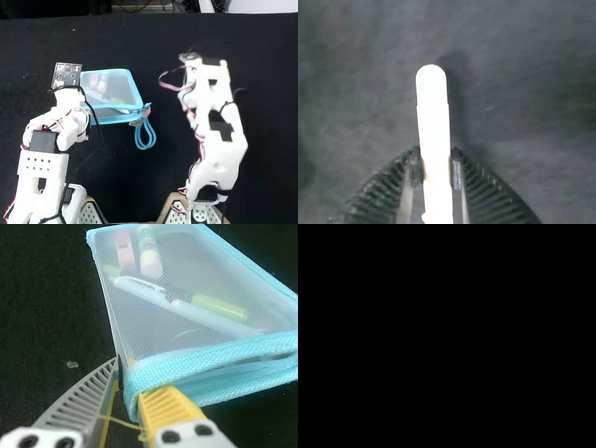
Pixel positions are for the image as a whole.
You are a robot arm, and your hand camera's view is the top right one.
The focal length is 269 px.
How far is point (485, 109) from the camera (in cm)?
11.8
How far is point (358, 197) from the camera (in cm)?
9.5
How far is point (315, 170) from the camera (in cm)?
14.8
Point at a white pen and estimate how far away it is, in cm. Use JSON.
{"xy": [431, 111], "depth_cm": 10.9}
